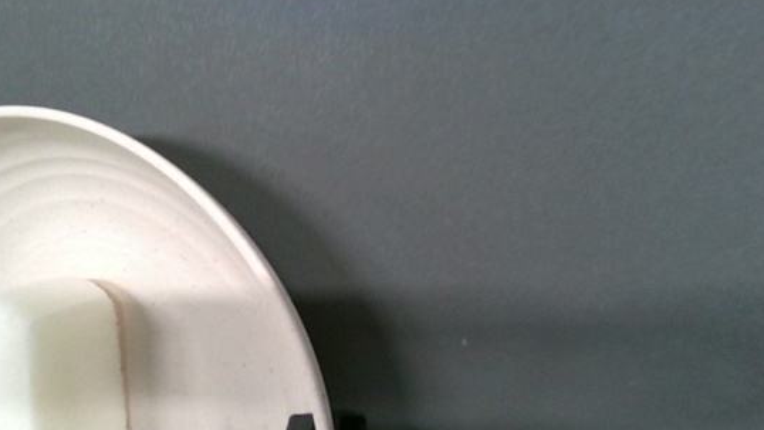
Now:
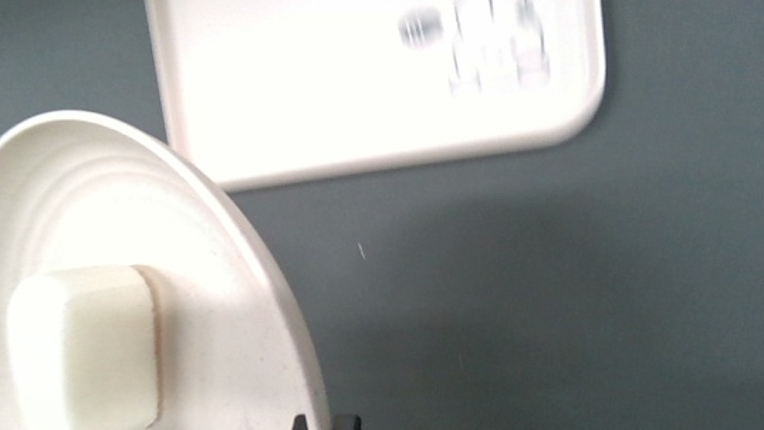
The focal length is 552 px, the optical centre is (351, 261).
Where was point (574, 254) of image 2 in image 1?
out of view
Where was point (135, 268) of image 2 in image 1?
moved
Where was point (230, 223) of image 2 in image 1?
moved
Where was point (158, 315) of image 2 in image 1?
moved
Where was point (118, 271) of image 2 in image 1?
moved
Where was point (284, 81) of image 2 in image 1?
out of view
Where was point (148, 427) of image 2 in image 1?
moved
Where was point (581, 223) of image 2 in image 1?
out of view
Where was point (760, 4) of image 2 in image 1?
out of view
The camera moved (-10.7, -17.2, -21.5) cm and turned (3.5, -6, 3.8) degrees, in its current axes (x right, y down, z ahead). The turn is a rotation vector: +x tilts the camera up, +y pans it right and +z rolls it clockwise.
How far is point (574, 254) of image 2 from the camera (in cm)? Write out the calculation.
In image 1: out of view, so can't triangulate
Depth ≈ 33.5 cm
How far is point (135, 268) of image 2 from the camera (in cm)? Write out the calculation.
In image 1: it moved, so can't triangulate
Depth ≈ 18.9 cm
